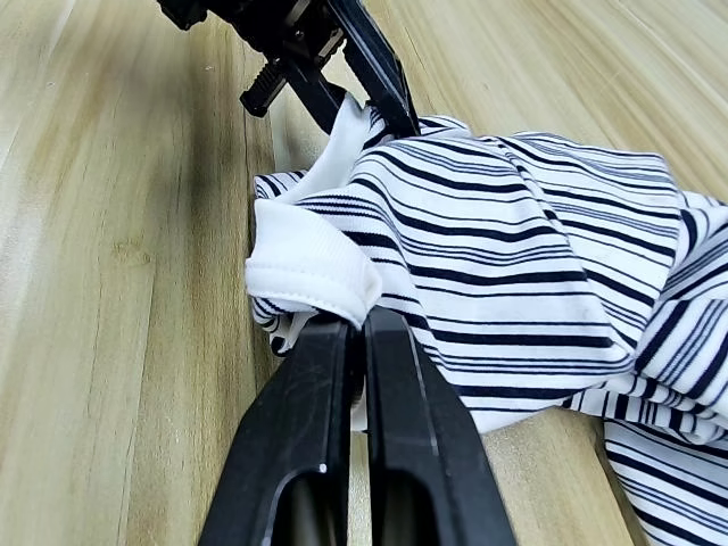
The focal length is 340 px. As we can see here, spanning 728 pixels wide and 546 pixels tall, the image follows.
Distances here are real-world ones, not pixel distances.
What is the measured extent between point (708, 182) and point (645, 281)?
0.185m

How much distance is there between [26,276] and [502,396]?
215 millimetres

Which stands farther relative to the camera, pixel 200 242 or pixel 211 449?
pixel 200 242

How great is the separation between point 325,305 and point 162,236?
0.464 ft

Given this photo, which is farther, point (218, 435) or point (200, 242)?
point (200, 242)

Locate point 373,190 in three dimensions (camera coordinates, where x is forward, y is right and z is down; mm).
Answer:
(128, 4, -38)

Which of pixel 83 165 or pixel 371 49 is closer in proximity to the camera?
pixel 371 49

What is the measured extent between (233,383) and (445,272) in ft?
0.332

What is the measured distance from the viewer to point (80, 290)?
16.0 centimetres

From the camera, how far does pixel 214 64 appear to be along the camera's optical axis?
0.823 ft

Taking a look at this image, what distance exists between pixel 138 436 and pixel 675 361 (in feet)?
0.670

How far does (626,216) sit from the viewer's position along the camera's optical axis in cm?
15.3

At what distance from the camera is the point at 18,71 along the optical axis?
0.225 m

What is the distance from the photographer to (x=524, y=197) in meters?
0.143

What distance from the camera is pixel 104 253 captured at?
171 millimetres

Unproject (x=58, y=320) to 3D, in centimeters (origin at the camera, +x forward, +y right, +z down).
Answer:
(15.2, -13.4, 1.2)

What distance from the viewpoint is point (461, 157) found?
146 millimetres

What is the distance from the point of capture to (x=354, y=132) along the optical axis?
148mm

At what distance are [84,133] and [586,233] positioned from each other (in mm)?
276

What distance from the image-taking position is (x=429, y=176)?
5.52 inches

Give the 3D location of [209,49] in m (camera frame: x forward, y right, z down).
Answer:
(0.259, -0.114, -0.184)
